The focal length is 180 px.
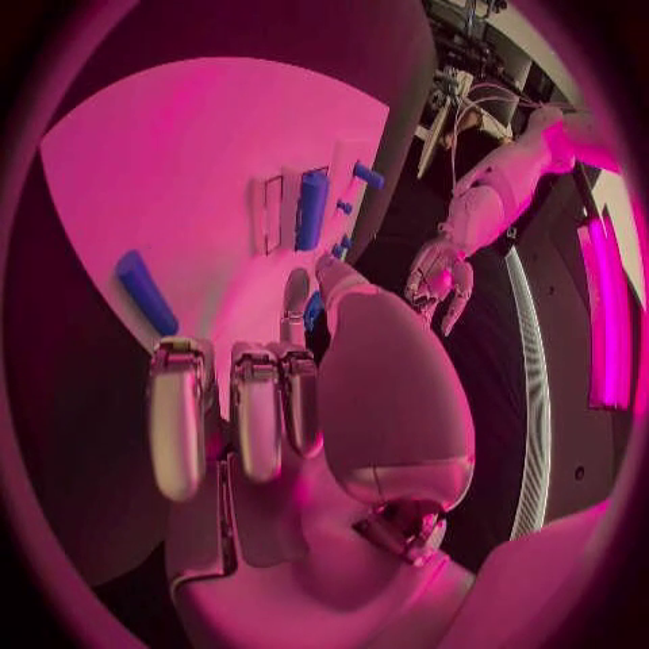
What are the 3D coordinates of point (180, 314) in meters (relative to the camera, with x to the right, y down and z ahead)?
(-0.104, -0.005, 0.113)

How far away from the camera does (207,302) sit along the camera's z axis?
0.440 feet

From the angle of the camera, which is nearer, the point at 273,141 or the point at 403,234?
the point at 273,141

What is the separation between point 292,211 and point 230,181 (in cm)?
6.3

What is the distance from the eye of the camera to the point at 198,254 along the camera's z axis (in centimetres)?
10.5

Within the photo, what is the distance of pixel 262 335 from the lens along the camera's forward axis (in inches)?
10.14

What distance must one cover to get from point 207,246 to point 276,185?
6.3 cm

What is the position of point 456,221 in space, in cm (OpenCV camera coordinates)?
(26.0, -15.6, 26.9)

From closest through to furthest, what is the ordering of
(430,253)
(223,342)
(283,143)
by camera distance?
(283,143) < (223,342) < (430,253)

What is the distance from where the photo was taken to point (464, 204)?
24.5 cm

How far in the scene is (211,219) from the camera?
0.332ft

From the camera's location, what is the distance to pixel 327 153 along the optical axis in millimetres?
164

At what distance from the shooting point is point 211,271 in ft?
0.405

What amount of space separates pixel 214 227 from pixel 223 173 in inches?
1.20

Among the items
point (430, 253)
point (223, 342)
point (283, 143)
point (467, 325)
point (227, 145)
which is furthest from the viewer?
point (467, 325)

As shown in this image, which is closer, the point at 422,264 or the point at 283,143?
the point at 283,143

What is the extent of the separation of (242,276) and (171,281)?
71 mm

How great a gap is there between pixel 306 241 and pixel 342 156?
0.350 ft

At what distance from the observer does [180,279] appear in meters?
0.100

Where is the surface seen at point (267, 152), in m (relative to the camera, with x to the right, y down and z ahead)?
(-0.039, -0.100, 0.108)

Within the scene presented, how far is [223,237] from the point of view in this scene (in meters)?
0.118

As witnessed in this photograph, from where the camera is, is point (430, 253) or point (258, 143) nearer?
point (258, 143)

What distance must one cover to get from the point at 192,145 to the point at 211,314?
0.111 meters
